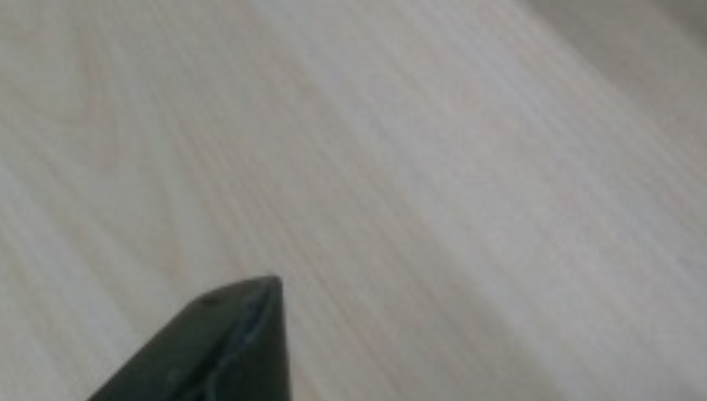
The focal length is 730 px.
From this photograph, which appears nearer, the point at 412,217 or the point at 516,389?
the point at 516,389

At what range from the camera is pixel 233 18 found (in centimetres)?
18.3

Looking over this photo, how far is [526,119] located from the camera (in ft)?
0.499

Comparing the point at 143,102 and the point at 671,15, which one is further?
the point at 143,102

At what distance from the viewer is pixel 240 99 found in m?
0.172

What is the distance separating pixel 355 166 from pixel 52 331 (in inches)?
2.71

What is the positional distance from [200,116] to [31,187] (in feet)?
0.129

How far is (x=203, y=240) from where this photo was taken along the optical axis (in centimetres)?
15.7

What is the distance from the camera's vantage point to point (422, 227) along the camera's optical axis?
0.147 metres

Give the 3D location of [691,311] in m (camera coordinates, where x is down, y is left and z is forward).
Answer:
(0.020, -0.062, 0.126)

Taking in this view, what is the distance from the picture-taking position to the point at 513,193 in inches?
5.72

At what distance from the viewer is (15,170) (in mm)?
177

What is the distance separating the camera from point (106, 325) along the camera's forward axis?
154mm

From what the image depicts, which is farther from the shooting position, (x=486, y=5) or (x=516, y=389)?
(x=486, y=5)

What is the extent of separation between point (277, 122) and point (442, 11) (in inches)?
1.77

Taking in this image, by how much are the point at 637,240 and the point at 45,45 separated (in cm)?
14.6

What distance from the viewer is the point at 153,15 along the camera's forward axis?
0.189m

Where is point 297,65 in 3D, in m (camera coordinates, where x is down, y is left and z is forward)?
(-0.030, 0.012, 0.172)

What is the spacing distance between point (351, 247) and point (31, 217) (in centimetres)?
7.1

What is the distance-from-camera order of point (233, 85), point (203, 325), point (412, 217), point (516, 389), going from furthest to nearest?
1. point (233, 85)
2. point (412, 217)
3. point (516, 389)
4. point (203, 325)

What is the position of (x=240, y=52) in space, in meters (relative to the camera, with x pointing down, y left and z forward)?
(-0.033, 0.025, 0.178)

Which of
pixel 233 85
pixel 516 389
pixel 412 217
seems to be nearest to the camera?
pixel 516 389

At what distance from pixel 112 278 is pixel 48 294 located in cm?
1.4
